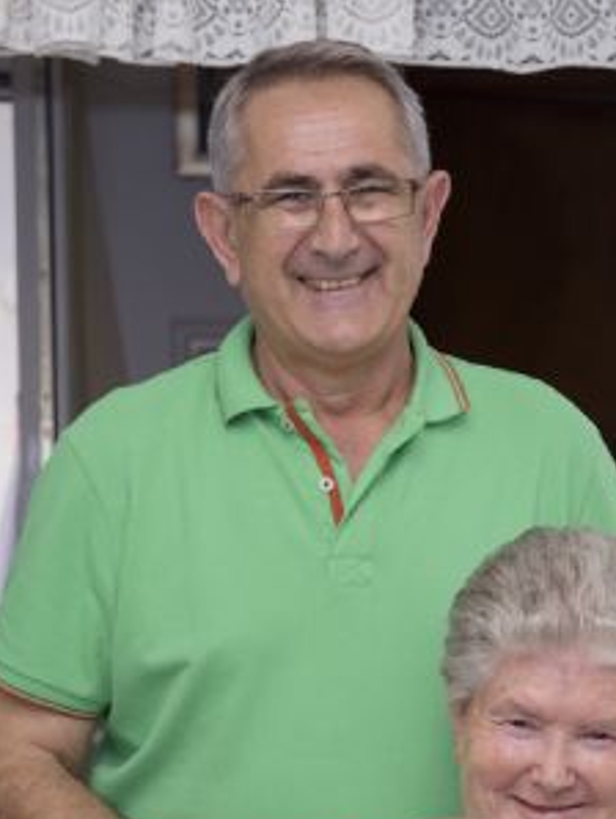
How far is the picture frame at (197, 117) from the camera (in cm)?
437.5
